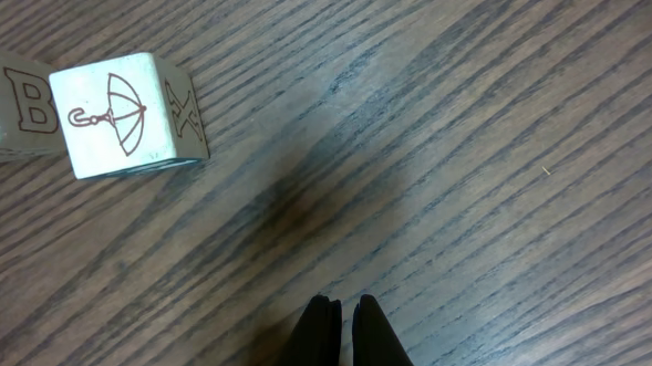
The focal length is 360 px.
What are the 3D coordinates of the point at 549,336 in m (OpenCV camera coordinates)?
(0.083, 0.057, 0.130)

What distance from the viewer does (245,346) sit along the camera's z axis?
0.13m

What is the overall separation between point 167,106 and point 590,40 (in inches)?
5.63

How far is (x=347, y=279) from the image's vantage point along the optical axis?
0.13m

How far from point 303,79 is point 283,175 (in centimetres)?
3.5

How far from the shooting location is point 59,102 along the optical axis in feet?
0.33

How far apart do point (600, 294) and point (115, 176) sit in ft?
0.58

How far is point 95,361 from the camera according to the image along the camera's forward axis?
13.5 cm

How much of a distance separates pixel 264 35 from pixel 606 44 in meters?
0.12

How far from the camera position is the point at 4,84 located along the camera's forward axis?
106 mm

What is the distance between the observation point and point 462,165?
0.419 ft

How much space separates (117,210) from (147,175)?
0.02 meters

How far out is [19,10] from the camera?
5.10 inches

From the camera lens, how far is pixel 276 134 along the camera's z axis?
0.13 metres

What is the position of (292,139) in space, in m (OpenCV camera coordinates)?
(-0.012, -0.015, 0.129)

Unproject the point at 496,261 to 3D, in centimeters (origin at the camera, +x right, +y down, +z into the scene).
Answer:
(6.2, 2.9, 12.9)

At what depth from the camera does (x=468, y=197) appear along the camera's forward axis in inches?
5.04

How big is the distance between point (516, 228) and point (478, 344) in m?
0.05
